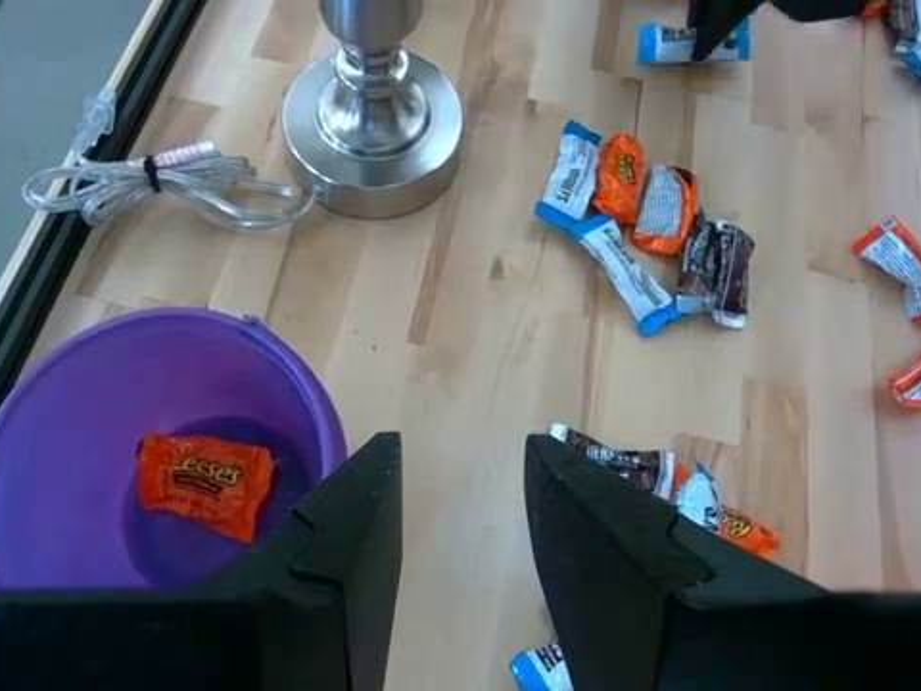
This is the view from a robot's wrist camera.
Measured sideways from the fingers, the position of the purple cup near (60, 461) is 17.9 centimeters left.
In the gripper's camera frame, the direction toward the purple cup near (60, 461) is down.
Ignoring sideways offset, the purple cup near (60, 461) is ahead of the fingertips along the gripper's axis by 16.3 centimeters.
